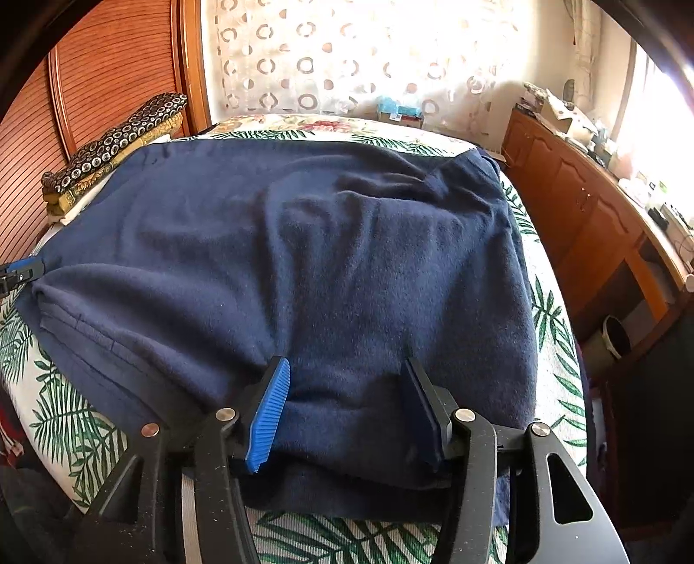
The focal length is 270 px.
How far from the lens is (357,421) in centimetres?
10.4

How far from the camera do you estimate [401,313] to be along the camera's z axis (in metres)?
0.139

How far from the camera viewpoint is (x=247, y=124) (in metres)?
1.089

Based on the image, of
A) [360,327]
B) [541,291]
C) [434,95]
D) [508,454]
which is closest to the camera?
[508,454]

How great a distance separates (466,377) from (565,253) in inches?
55.80

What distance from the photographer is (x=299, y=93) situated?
1.582m

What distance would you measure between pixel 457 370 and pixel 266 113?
230.0 cm

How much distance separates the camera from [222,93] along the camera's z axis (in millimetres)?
1568

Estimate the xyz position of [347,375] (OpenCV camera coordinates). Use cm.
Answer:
(0.1, 3.7, 11.9)

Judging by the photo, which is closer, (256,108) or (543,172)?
(543,172)

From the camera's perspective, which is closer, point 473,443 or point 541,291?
point 473,443

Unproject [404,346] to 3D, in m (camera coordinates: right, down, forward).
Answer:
(0.030, 0.025, 0.129)

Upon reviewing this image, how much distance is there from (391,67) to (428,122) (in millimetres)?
508

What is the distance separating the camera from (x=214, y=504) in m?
0.040

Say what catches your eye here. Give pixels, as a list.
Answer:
- cluttered wooden cabinet (585, 208)
- navy fleece garment (303, 243)
- bin (616, 342)

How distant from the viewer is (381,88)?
149.1cm

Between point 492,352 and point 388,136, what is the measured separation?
1218 millimetres

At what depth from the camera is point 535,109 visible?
3.643 ft
